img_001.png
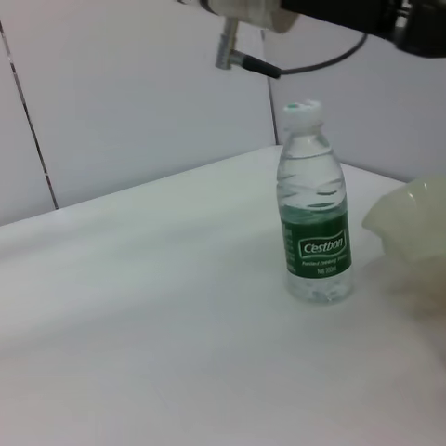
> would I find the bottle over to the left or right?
Right.
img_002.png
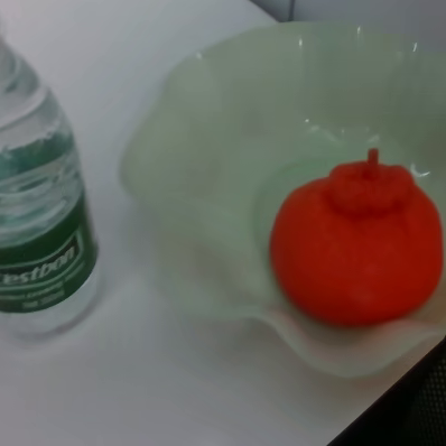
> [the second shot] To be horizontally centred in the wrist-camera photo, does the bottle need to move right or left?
Right.
